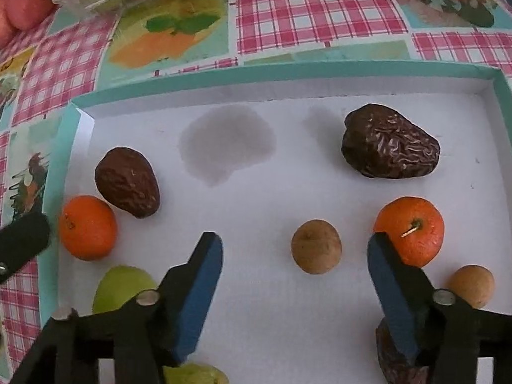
the small round brown fruit located at (314,244) z-depth - 0.138 meters
the small round brown fruit located at (314,244)_width - 0.024 meters
the tray located at (289,336) depth estimate - 0.141 meters
3D distance between the tray located at (289,336) and the small round brown fruit located at (314,244) - 0.054 meters
